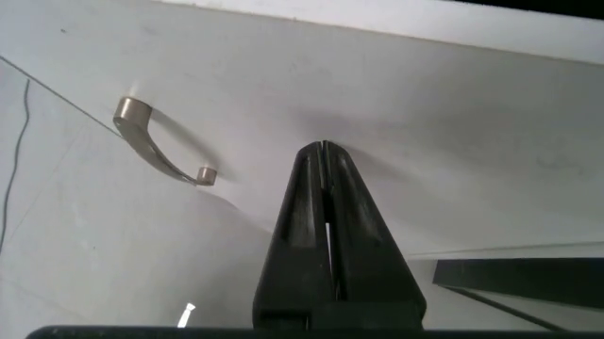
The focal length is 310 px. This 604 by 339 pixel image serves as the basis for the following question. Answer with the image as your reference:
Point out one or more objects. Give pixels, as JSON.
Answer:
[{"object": "door", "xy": [453, 104]}]

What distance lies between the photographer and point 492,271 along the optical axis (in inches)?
23.00

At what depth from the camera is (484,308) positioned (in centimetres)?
88.1

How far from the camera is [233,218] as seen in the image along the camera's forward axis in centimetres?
96.2

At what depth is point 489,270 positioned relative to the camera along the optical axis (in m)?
0.597

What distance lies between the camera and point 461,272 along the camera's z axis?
716 mm
